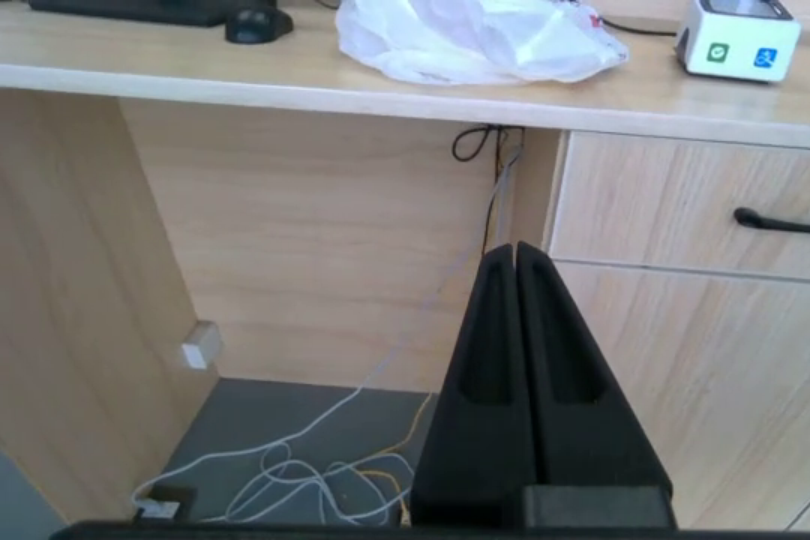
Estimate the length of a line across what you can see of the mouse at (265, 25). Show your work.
True span ≈ 7.7 cm
Opposite edges: (225, 25), (293, 25)
Apparent span = 293 - 225 = 68 px
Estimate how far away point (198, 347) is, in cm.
115.7
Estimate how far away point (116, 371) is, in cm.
94.6
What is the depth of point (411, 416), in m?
1.22
